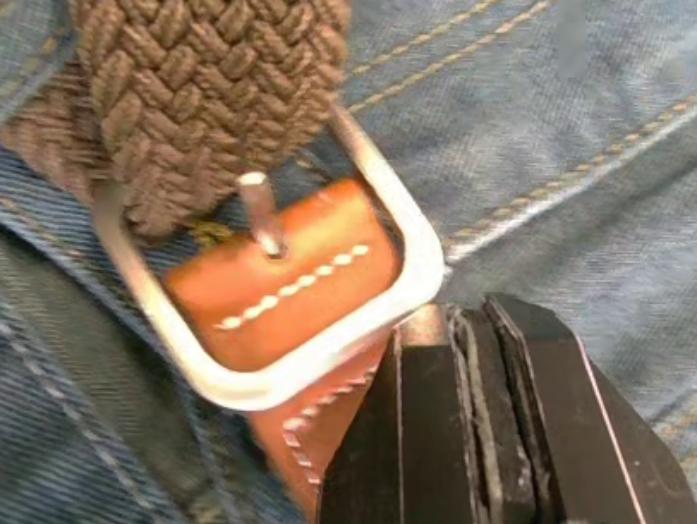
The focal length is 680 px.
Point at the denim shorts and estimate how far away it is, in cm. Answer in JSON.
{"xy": [673, 127], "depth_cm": 13.9}
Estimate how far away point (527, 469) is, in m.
0.07
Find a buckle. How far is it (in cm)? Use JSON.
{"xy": [270, 385], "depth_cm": 9.6}
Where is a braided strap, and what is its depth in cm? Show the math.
Pixel: (212, 14)
Edges: (88, 73), (342, 73)
Apparent span = 342 - 88 = 254 px
Physical span ≈ 3.1 cm
Distance from the camera = focal length × physical span / apparent span = 680 × 3.1 / 254 = 8.3 cm
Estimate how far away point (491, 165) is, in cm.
12.7
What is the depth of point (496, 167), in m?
0.13
